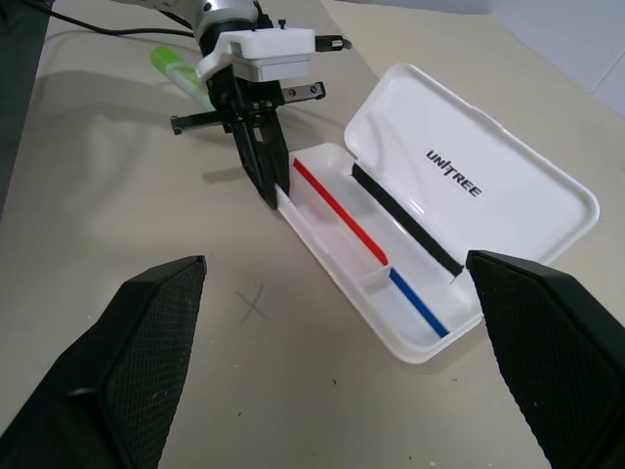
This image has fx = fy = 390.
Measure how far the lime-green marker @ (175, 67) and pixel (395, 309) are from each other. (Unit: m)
That's roughly 0.311 m.
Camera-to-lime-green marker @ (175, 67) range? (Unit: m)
The depth is 0.381 m.
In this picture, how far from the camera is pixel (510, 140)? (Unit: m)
0.270 m or so.
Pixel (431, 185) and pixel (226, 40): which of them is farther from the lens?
Pixel (431, 185) is the farther one.
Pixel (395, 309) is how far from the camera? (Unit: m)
Roughly 0.272 m from the viewpoint.
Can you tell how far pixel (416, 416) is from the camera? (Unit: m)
It's roughly 0.226 m from the lens.
